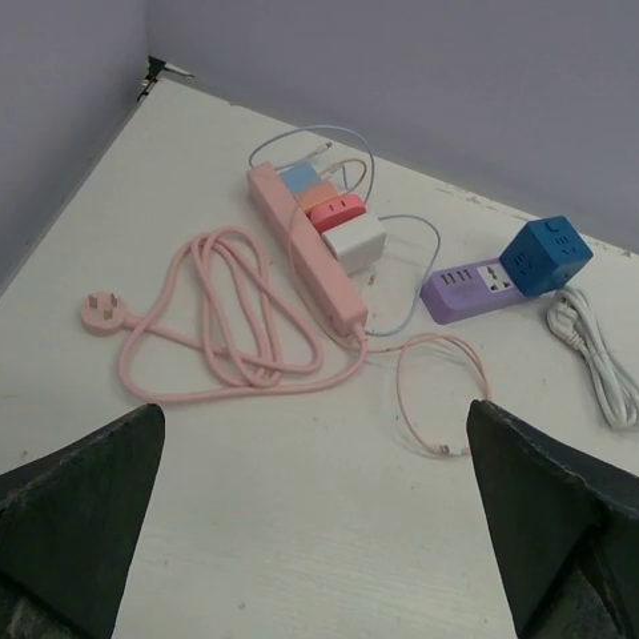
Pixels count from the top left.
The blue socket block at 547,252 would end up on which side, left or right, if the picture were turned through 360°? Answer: right
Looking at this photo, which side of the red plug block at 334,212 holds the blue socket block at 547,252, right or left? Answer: right
